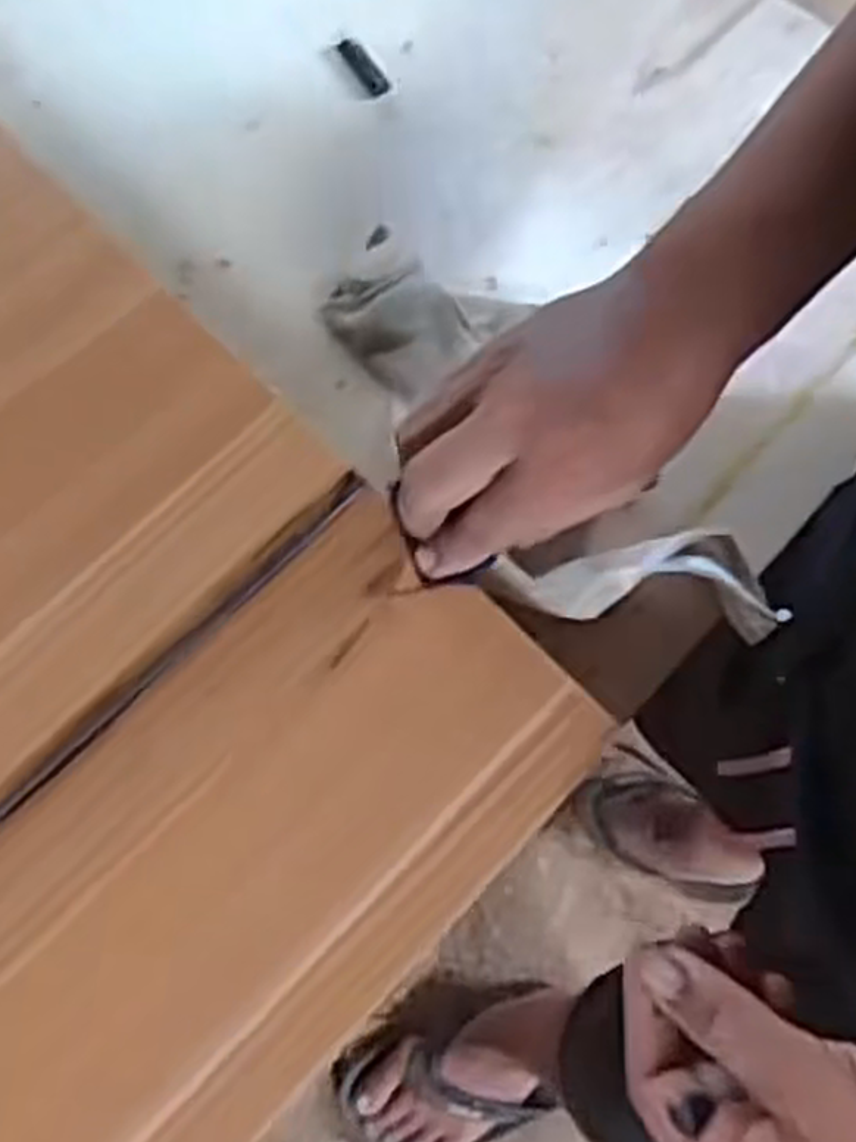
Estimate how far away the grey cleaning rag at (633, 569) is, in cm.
56.5
